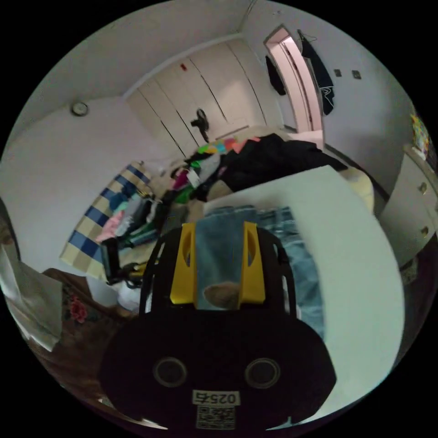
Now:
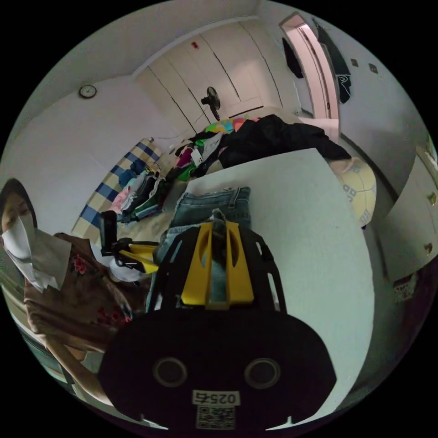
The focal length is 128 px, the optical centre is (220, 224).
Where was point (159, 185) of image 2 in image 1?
[157, 208]
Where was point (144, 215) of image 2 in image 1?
[140, 241]
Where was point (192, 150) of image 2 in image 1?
[188, 171]
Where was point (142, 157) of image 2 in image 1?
[132, 180]
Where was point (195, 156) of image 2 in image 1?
[192, 178]
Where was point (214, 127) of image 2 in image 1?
[206, 149]
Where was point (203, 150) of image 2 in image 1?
[200, 171]
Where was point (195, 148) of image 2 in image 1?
[191, 169]
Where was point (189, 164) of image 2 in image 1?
[186, 186]
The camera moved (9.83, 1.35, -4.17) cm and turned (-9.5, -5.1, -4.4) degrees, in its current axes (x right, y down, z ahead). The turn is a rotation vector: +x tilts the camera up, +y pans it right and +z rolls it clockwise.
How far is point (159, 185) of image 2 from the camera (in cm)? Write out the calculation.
In image 1: (157, 208)
Lens distortion: too large to triangulate
Depth by eye ≈ 80.2 cm
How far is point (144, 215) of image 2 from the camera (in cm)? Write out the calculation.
In image 1: (140, 241)
Lens distortion: too large to triangulate
Depth by eye ≈ 85.0 cm
